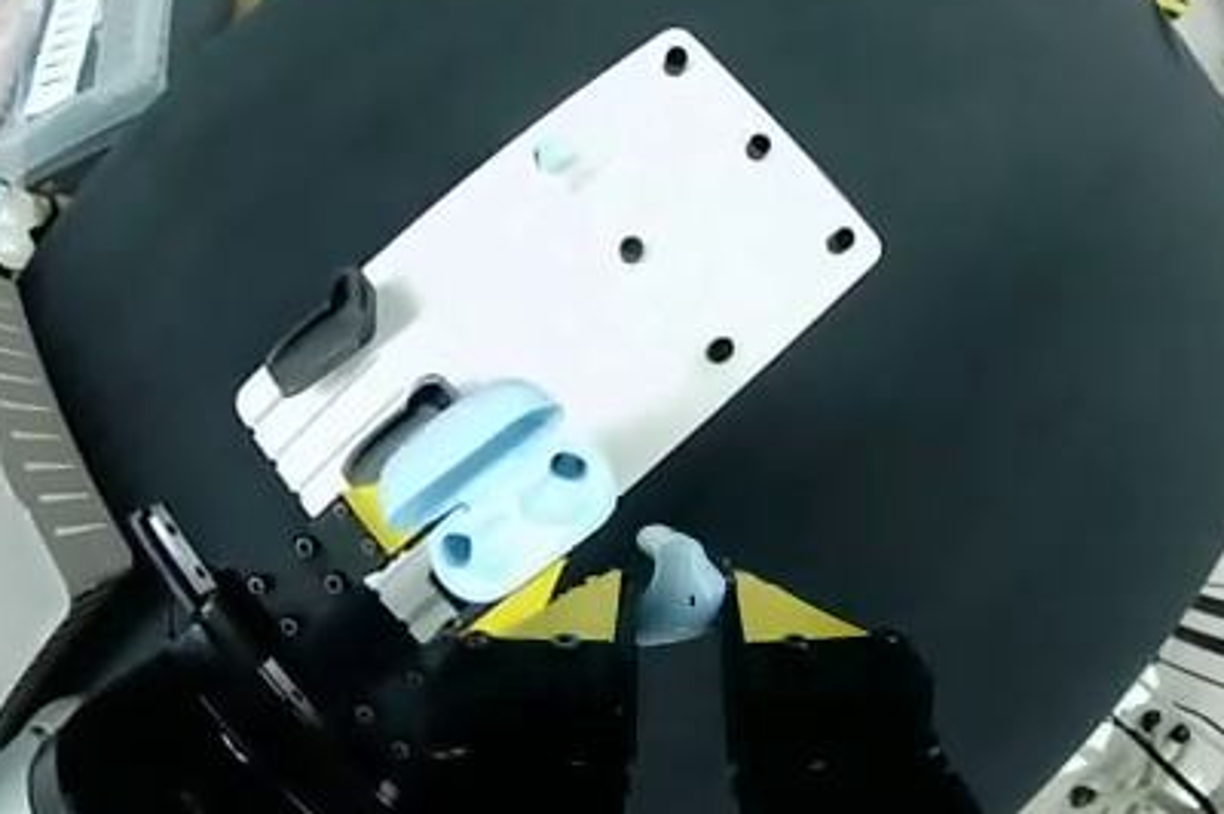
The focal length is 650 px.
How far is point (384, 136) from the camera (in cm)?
29.3
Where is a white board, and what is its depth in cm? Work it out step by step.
Position in the image: (509, 286)
Endpoints: (445, 200), (662, 457)
Apparent span = √((662 - 445)² + (457 - 200)²) = 336 px
True span ≈ 15.8 cm
Depth = focal length · true span / apparent span = 650 · 15.8 / 336 = 30.6 cm
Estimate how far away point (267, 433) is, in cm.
26.5
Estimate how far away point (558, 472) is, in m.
0.145
